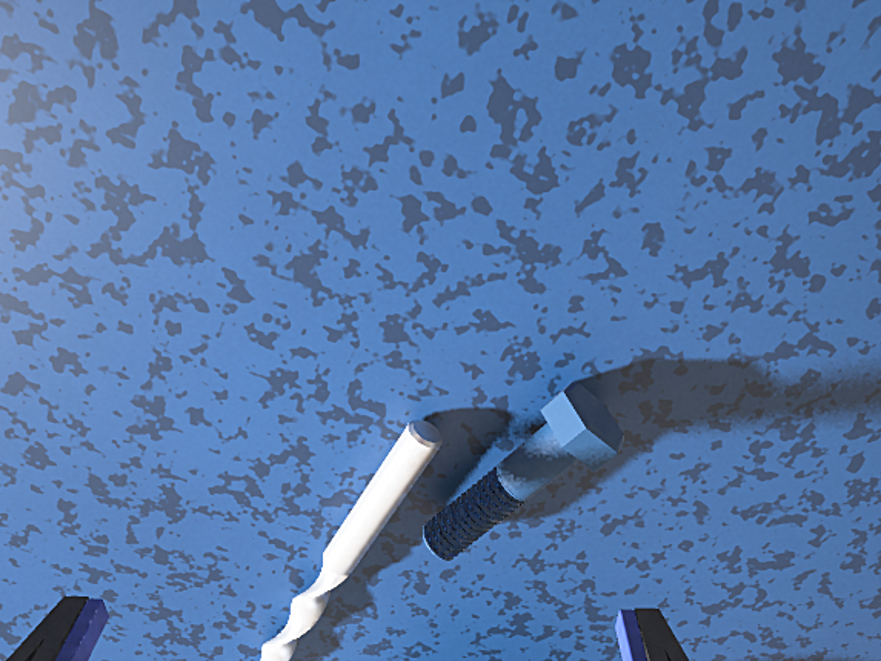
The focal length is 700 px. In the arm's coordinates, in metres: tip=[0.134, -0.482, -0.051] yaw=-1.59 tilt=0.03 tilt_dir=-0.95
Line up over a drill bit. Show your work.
Drill bit: pixel (351, 543)
Going straight down, the gripper lands at: (374, 494)
Error right in the image ≈ -0.005 m
Error up in the image ≈ -0.011 m
Image right, in the arm's axes = (cos(yaw), sin(yaw)) = (cos(-1.59), sin(-1.59)) = (-0.019, -1.000)
Image up, in the arm's axes = (-sin(yaw), cos(yaw)) = (1.000, -0.019)
Move = error right × image right + error up × image up = -0.005 × (-0.019, -1.000) + (-0.011) × (1.000, -0.019) = (-0.011, 0.005) m
Goal = tip + move = (0.134, -0.482) + (-0.011, 0.005) = (0.123, -0.477) m
Length of the move = √((-0.011)² + 0.005²) = 0.012 m
Lined up before moving (within 0.02 m)? 0.012 < 0.02, so yes
